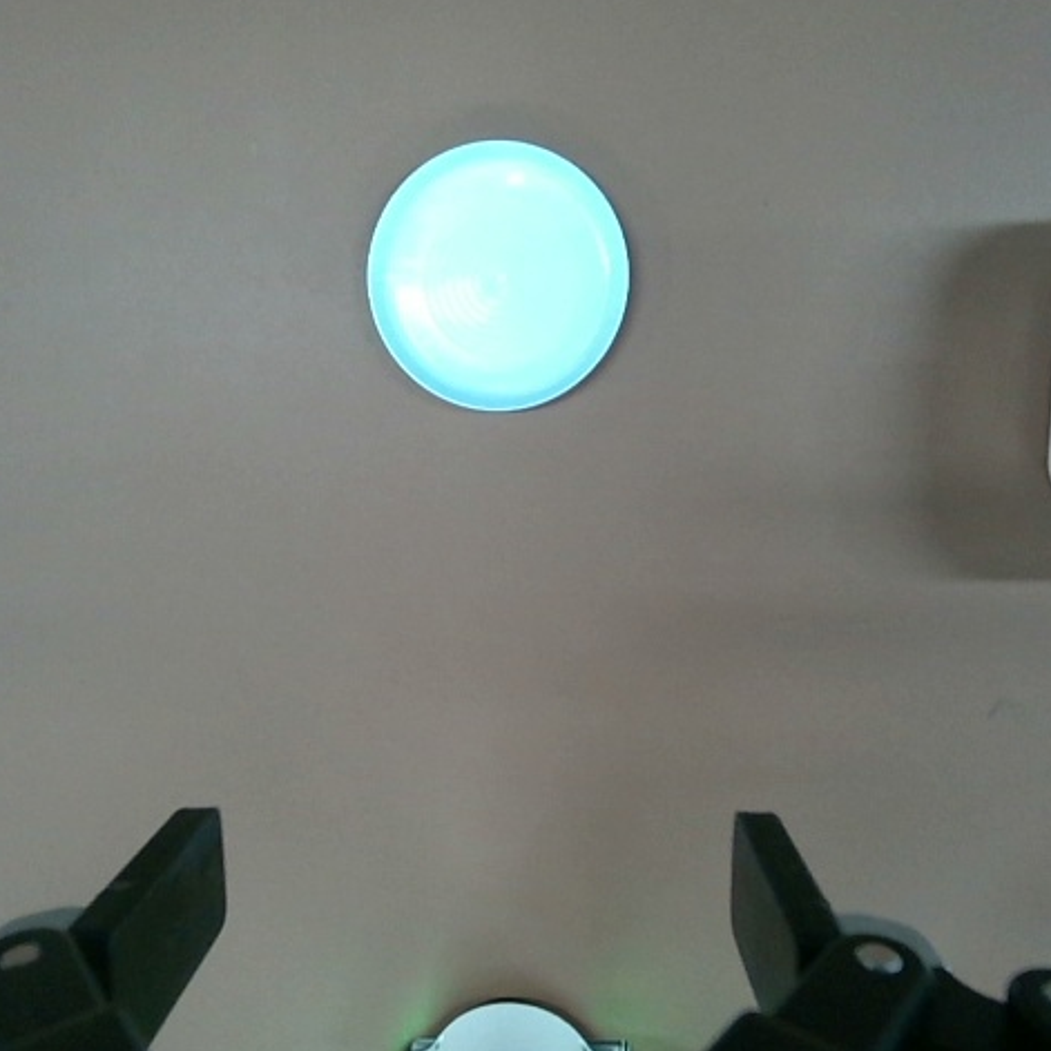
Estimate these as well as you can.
Q: Find the depth of the blue plate.
A: 622 millimetres
Q: Tell me if the blue plate is wider than 250 millimetres. Return a boolean.
A: false
